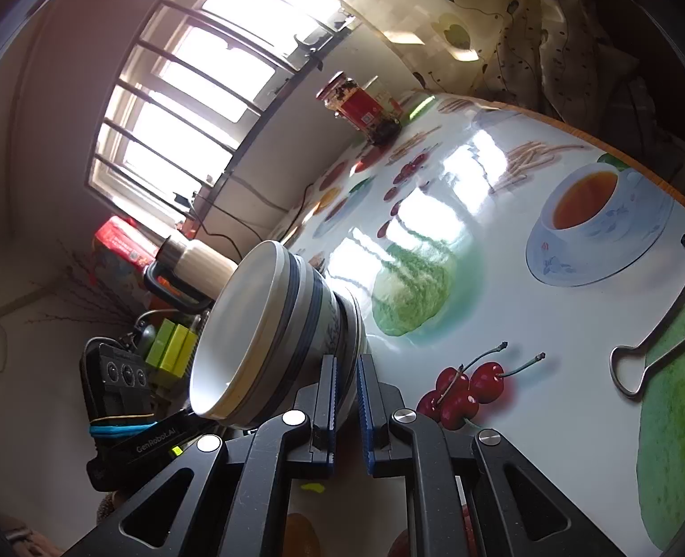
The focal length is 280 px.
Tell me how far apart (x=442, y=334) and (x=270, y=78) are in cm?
77.7

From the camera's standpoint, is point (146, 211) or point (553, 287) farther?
point (146, 211)

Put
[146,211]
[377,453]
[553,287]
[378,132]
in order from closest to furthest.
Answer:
[377,453] → [553,287] → [378,132] → [146,211]

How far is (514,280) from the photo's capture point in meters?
0.117

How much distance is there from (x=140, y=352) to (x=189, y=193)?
52.2 cm

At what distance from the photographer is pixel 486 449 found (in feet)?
0.185

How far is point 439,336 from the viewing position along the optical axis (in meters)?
0.139

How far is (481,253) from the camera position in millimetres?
144

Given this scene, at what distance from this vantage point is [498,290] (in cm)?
12.3

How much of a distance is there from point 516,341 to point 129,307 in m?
1.270

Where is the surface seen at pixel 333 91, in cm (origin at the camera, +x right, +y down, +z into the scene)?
(-1.3, -28.5, 34.8)

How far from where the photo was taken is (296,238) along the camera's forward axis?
489 mm

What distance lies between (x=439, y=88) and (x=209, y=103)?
62.7 centimetres

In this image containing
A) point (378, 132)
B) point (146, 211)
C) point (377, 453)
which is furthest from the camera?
point (146, 211)

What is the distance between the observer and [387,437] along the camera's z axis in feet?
0.229

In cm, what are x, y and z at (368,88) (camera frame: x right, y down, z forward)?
(4.5, -33.3, 39.5)

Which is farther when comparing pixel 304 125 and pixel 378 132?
pixel 304 125

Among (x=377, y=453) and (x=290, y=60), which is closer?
(x=377, y=453)

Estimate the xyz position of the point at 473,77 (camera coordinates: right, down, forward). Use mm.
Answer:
(240, -373, 361)

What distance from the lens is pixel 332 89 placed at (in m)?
0.346

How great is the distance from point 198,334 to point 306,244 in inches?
21.23

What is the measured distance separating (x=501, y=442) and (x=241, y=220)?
84.4cm

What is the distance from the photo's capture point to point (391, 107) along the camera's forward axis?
0.426 metres
